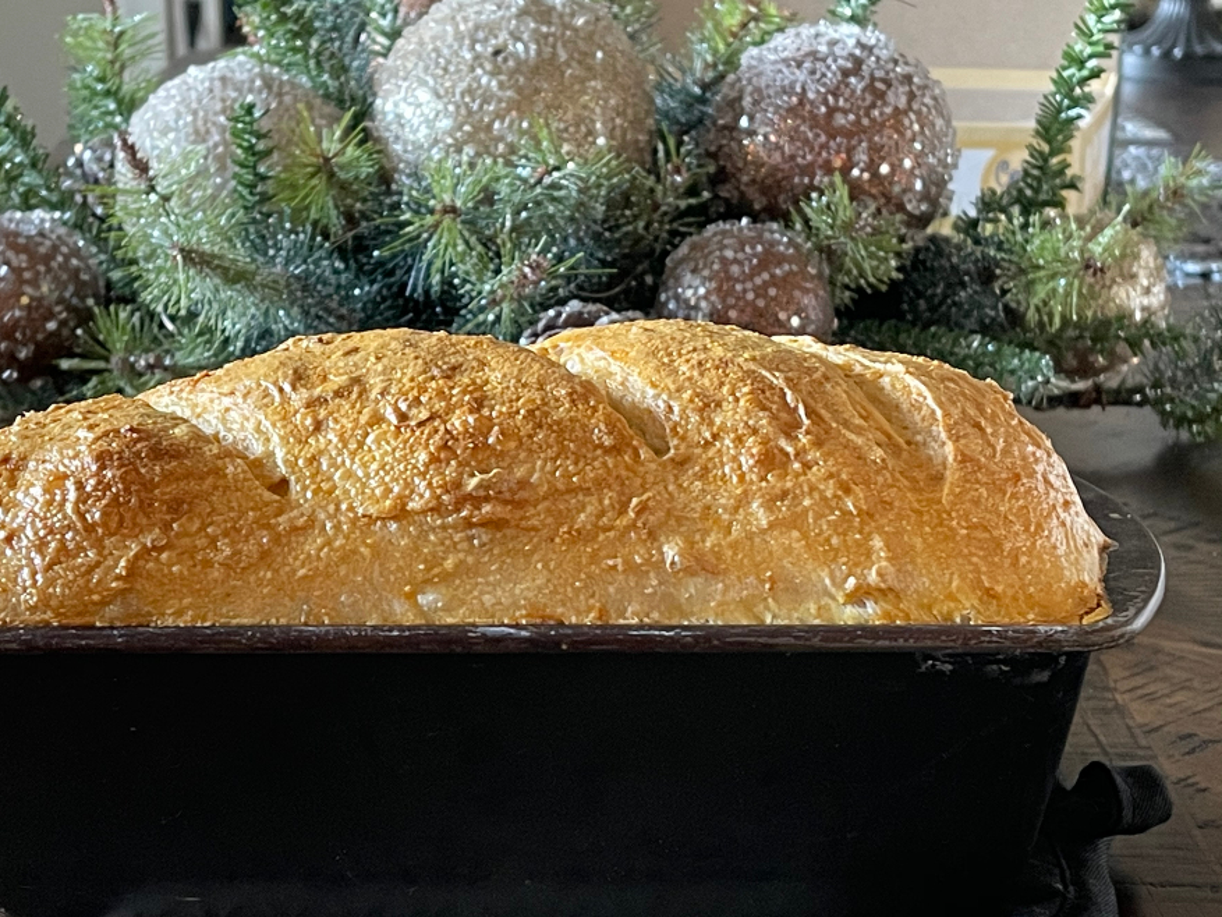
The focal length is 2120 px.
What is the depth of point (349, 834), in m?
0.417
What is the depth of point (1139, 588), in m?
0.417
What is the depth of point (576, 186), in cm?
54.5
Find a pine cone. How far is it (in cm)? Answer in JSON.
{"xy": [574, 319], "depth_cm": 55.8}
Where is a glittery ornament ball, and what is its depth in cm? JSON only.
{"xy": [833, 123], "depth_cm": 58.6}
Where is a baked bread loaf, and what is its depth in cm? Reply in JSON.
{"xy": [503, 496], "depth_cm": 41.6}
